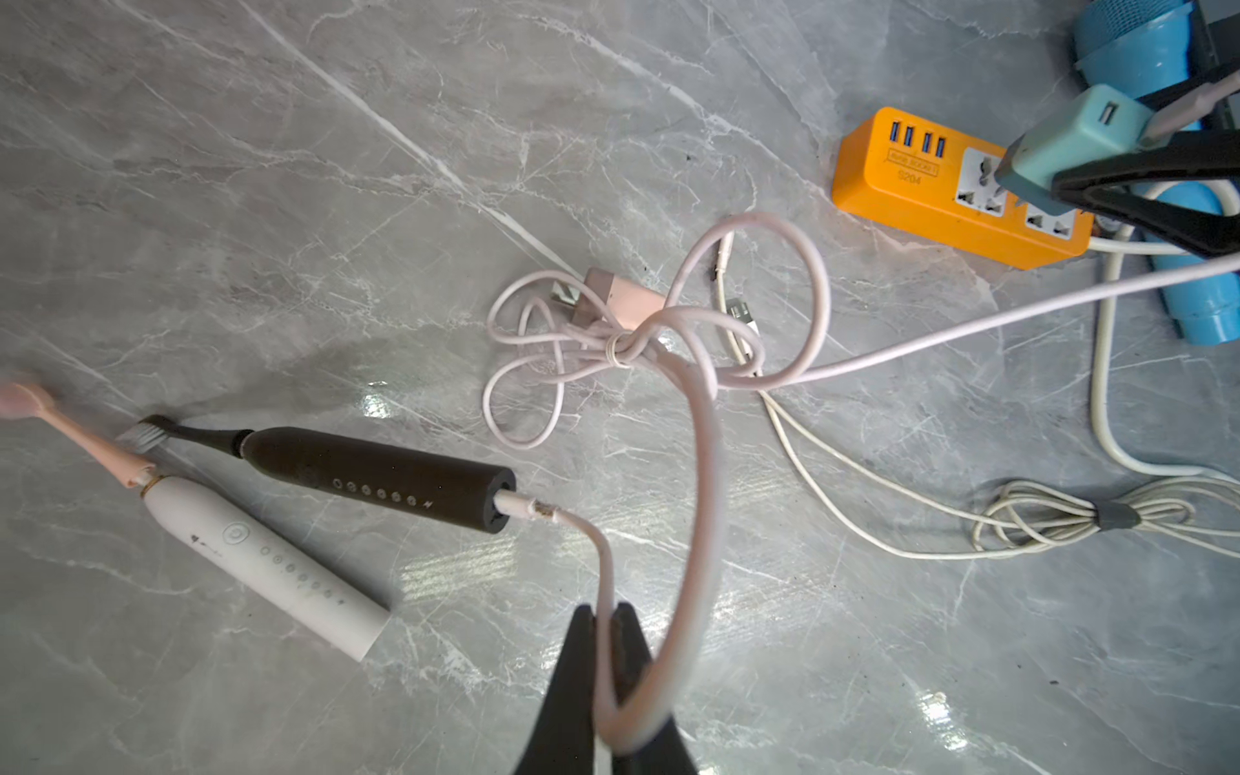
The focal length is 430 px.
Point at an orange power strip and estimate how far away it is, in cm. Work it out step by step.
Pixel: (914, 173)
Edge pixels: (840, 150), (1090, 232)
Span in pixels = sqrt((1090 - 840)^2 + (232 - 150)^2) = 263 px
True span ≈ 16.5 cm
Depth = focal length * true span / span in pixels = 430 * 16.5 / 263 = 27.0 cm
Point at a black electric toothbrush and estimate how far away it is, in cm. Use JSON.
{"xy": [338, 472], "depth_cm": 19.0}
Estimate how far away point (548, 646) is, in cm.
26.0
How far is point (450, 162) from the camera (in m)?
0.257
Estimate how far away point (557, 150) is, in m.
0.265
